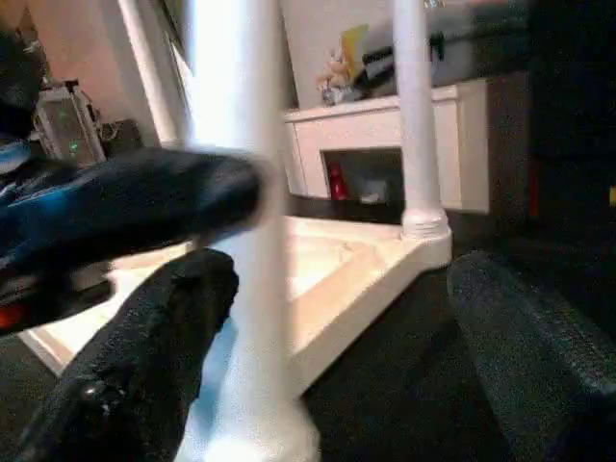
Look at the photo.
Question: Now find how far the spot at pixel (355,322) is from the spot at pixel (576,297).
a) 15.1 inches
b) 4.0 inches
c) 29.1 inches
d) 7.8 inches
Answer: d)

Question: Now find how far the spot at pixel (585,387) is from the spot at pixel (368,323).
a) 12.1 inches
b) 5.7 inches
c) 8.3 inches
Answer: a)

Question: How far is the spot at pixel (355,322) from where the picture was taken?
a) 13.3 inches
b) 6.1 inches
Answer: a)

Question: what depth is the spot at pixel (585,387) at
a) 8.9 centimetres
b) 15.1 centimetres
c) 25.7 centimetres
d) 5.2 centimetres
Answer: d)

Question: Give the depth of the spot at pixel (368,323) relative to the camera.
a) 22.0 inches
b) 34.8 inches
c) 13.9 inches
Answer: c)

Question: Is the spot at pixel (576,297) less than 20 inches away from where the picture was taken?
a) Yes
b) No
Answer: a)

